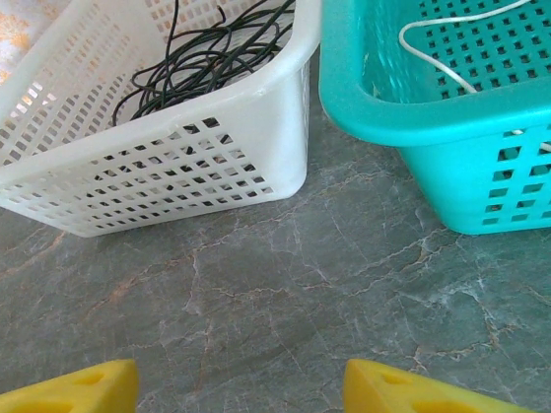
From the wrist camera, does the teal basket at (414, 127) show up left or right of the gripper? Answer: Right.
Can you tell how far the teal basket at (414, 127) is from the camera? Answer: 10 centimeters.
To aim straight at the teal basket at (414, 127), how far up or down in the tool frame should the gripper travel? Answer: Up: 5 centimeters.
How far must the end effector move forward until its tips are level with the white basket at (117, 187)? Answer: 15 centimeters.
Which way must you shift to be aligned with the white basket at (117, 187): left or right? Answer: Left.
